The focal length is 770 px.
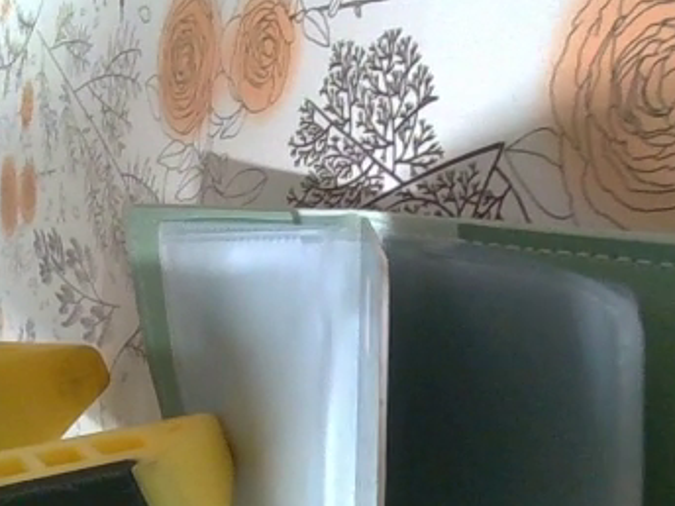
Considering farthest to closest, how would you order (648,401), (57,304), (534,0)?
(57,304)
(534,0)
(648,401)

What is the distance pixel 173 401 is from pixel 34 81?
214mm

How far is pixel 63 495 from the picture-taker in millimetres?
130

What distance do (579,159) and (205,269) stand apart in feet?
0.280

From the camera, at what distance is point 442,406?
10.4 centimetres

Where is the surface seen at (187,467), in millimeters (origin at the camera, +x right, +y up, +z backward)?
(-30, -42, -149)

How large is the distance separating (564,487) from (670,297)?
0.026 meters

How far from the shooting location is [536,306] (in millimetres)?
91

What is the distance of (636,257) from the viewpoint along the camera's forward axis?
0.091m

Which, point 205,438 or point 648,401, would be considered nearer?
point 648,401

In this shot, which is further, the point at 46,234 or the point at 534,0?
the point at 46,234

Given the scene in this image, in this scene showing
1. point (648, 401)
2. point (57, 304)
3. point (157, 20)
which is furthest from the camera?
point (57, 304)

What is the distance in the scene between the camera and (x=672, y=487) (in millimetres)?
87

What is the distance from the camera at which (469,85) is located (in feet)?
0.399

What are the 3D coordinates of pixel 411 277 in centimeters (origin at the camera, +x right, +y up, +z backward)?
(1.0, -0.4, -10.6)

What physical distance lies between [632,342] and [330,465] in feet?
0.226

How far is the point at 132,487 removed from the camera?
137 mm

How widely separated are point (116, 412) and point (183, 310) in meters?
0.102

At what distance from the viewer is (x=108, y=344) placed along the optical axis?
26.3cm

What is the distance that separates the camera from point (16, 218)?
1.225 feet

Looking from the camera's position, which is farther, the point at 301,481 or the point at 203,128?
the point at 203,128

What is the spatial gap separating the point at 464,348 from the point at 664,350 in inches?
0.99

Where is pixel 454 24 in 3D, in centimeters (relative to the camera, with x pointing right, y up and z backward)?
(1.9, 3.6, -12.5)
